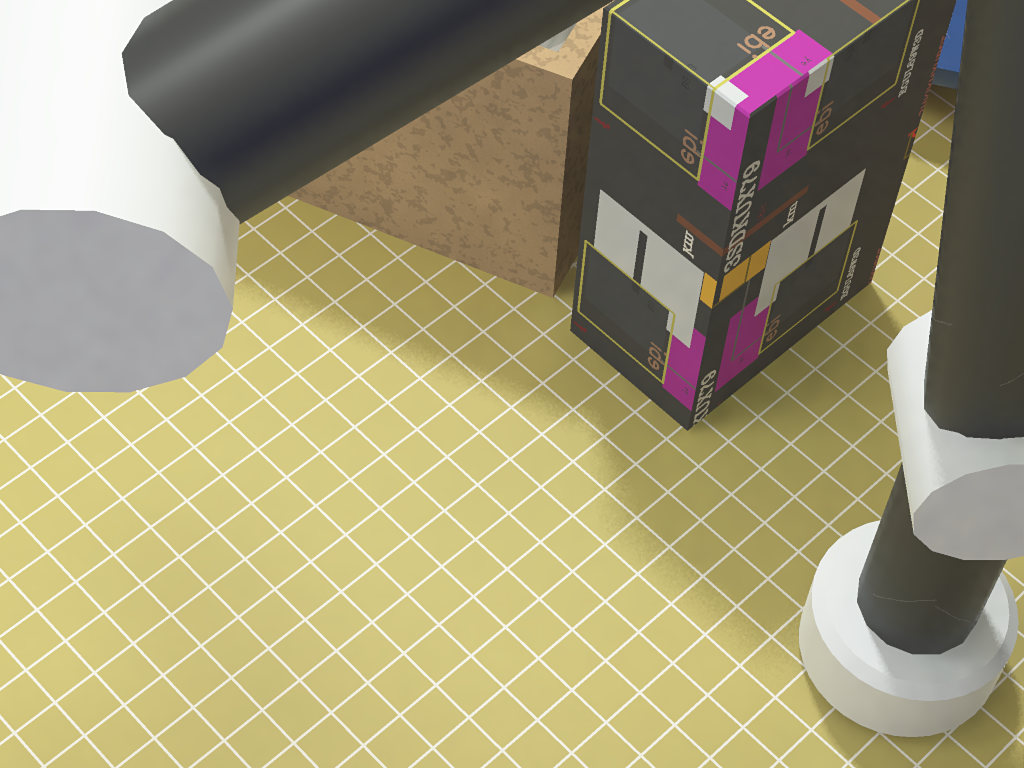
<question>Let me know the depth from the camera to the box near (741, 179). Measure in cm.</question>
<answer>60.9 centimetres</answer>
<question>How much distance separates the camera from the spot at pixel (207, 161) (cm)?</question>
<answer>33.3 centimetres</answer>
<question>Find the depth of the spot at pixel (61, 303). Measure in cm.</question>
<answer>33.4 centimetres</answer>
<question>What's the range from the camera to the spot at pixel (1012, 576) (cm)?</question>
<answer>69.2 centimetres</answer>
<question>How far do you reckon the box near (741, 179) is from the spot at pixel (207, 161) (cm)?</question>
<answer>30.4 centimetres</answer>
